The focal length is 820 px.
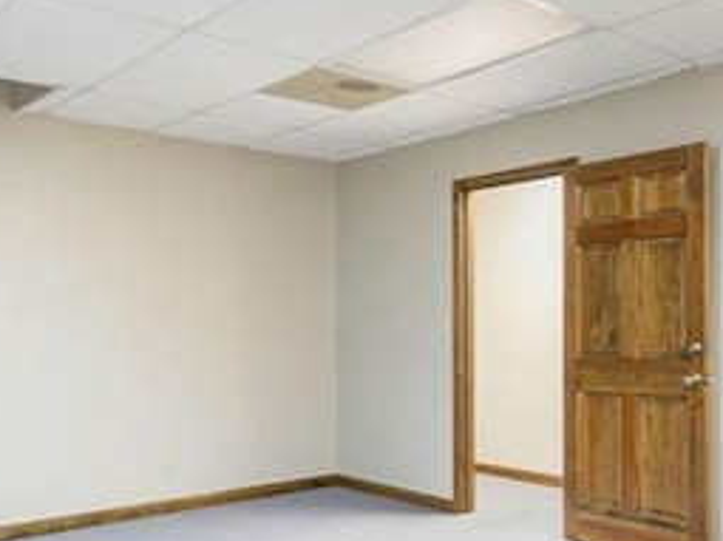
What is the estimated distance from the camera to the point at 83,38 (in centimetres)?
378

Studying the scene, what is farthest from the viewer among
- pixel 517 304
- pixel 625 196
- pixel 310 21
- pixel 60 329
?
pixel 517 304

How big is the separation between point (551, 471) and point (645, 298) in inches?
103

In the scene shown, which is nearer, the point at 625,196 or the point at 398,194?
the point at 625,196

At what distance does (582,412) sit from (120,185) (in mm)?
3168

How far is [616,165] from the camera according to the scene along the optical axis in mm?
4150

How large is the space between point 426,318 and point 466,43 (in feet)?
7.28

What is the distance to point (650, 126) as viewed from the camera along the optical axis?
4091 millimetres

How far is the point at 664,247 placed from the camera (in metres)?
3.91

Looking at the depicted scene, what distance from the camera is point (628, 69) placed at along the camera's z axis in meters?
3.89

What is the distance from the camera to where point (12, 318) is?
5.04 meters

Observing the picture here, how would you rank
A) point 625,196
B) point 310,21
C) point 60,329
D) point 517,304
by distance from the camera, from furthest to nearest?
1. point 517,304
2. point 60,329
3. point 625,196
4. point 310,21

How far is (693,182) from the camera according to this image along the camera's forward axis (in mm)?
3760

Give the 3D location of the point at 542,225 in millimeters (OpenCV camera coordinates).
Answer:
(1465, -357, 6393)

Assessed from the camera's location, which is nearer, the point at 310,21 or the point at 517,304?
the point at 310,21

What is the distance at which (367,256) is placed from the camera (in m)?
6.01

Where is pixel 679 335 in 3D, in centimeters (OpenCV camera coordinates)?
(156, 32, 381)

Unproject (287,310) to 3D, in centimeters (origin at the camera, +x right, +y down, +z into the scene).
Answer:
(-49, 30, 608)

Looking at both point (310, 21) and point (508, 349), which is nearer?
point (310, 21)

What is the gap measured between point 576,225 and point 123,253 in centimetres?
283

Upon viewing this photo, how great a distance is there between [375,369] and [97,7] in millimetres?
3180

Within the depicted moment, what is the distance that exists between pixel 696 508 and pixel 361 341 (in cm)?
293

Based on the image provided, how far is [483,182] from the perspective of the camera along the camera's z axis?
201 inches
